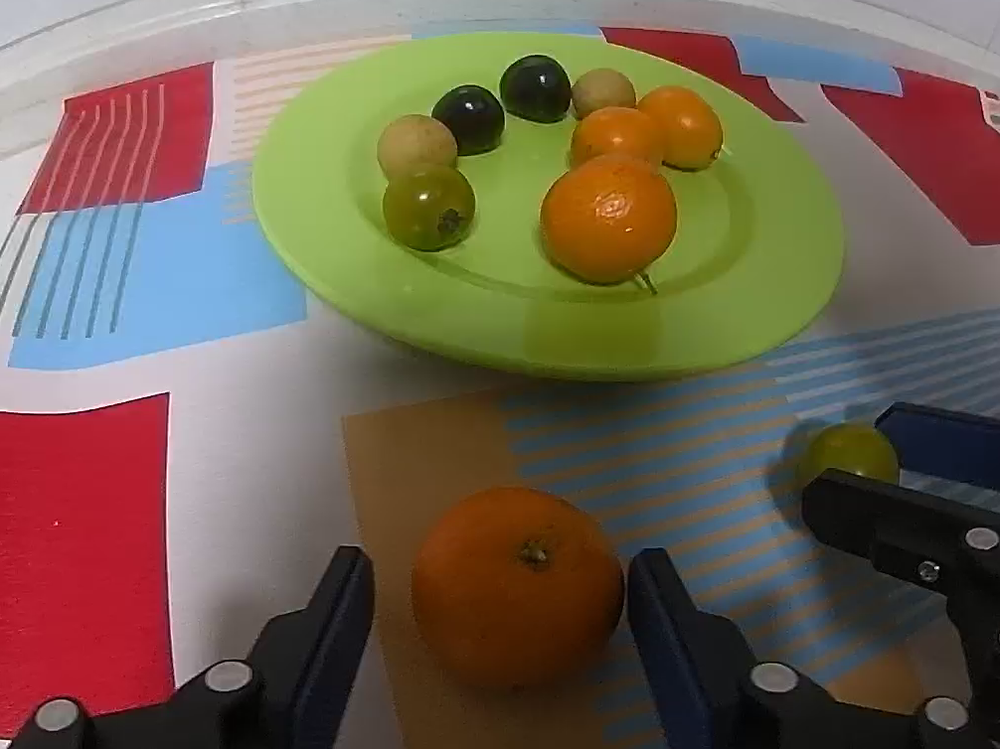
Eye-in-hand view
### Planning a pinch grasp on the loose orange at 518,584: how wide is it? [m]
about 0.039 meters

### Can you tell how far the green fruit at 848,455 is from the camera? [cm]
about 13.5 centimeters

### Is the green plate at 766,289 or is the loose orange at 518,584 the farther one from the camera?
the green plate

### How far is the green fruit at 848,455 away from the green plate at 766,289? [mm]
about 65 millimeters

